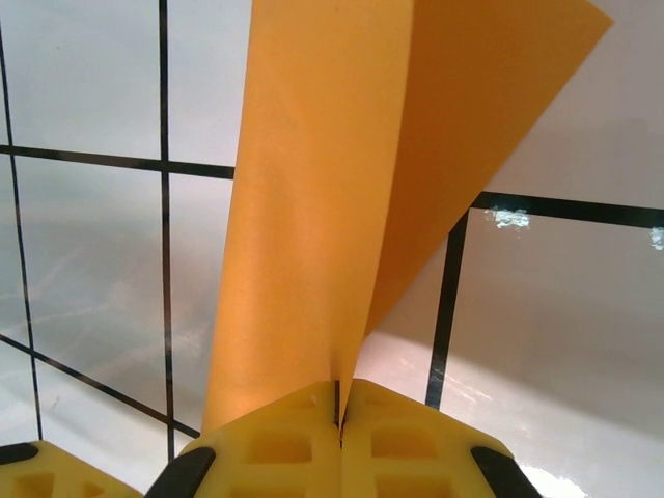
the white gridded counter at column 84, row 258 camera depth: 17.2 centimeters
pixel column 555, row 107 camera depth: 8.5 centimeters
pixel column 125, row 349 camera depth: 16.9 centimeters
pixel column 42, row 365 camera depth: 20.5 centimeters
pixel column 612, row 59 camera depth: 7.9 centimeters
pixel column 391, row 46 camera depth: 9.4 centimeters
